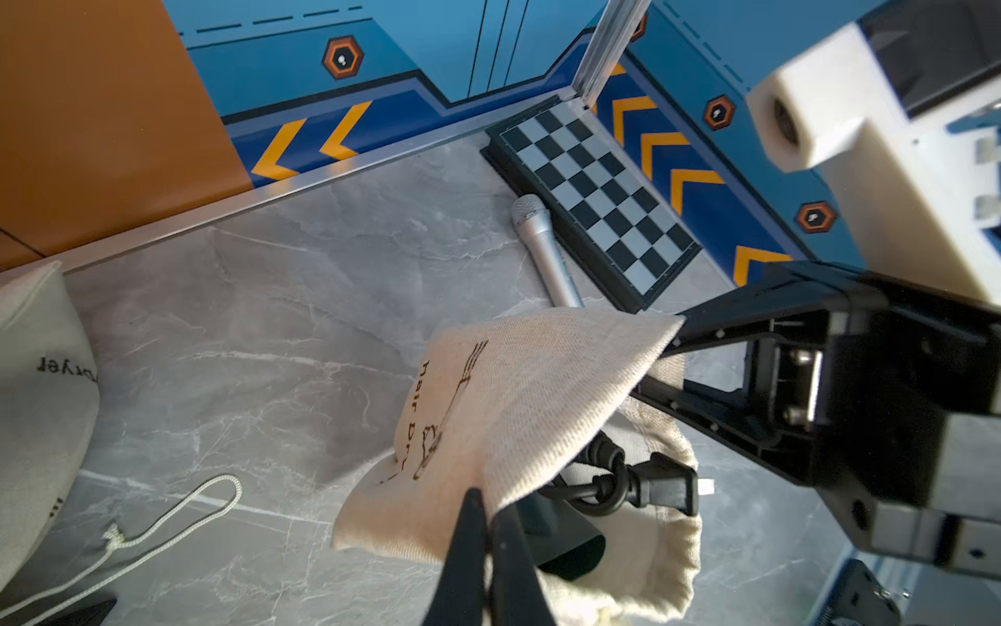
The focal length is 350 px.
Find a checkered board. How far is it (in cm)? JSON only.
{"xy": [623, 236], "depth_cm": 48.2}
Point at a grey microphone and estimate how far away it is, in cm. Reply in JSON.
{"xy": [529, 214], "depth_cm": 44.7}
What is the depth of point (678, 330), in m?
0.14
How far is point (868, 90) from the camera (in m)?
0.10
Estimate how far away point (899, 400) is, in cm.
10.4
